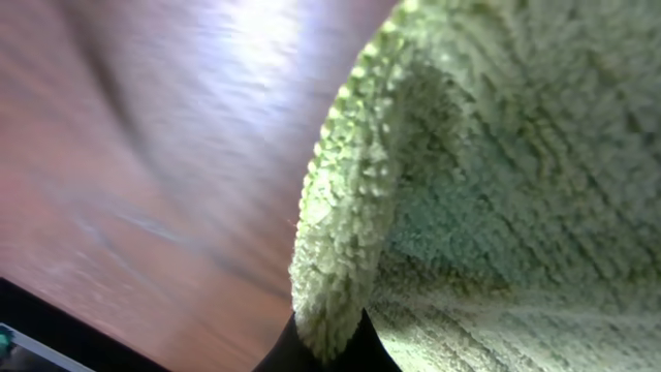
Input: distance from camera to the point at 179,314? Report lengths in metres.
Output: 0.165
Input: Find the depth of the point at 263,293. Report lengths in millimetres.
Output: 121
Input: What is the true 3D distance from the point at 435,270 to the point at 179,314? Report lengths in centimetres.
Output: 13.7
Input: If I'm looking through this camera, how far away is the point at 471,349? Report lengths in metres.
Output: 0.098
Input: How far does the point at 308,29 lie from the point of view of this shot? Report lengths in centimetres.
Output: 5.4
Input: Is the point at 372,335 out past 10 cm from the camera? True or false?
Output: False.
